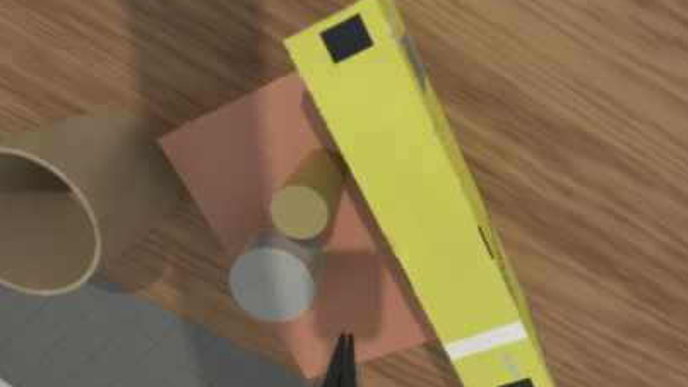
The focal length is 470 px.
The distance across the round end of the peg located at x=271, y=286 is 4.4 cm.
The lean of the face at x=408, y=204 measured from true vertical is 90 degrees.
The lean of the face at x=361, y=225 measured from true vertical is 90 degrees.
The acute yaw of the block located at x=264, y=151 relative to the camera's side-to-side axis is 63 degrees.
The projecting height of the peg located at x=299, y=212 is 5.0 cm.
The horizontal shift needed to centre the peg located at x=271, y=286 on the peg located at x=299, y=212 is 5.8 cm.
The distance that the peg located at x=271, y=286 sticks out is 2.6 cm.
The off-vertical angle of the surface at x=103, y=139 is 0 degrees.
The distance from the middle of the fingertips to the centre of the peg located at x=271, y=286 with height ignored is 5.1 cm.
